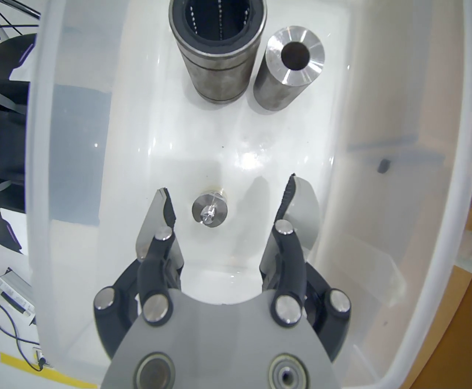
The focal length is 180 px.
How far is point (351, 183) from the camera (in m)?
0.145
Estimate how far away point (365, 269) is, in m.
0.119
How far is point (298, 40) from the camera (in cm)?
10.4
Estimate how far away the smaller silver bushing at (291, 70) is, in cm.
11.6
